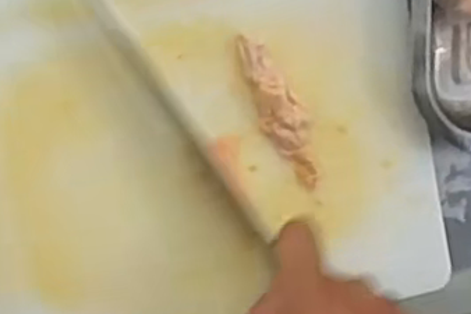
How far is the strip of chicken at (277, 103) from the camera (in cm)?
51.6
